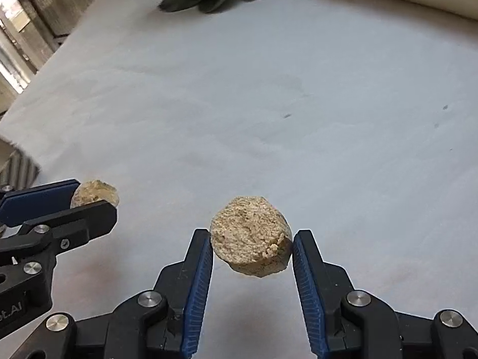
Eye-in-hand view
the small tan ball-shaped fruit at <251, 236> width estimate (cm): 3.1
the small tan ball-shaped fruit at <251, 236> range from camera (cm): 11.4
